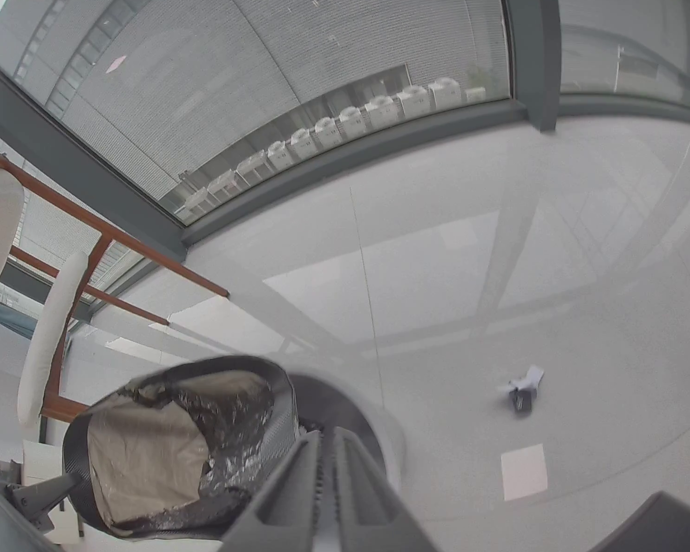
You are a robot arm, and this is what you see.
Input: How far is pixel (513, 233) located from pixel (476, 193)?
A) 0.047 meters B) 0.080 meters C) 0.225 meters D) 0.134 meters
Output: D) 0.134 meters
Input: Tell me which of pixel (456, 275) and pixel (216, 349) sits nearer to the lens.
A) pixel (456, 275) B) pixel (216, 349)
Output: A) pixel (456, 275)
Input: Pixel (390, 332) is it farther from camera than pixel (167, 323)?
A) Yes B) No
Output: B) No
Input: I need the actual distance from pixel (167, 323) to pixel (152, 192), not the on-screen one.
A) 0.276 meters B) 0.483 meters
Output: B) 0.483 meters
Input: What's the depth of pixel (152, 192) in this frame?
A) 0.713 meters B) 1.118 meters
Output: A) 0.713 meters
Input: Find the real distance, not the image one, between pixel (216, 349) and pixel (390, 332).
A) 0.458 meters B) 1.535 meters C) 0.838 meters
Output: A) 0.458 meters
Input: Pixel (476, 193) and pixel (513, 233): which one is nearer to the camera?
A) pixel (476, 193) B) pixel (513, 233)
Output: B) pixel (513, 233)
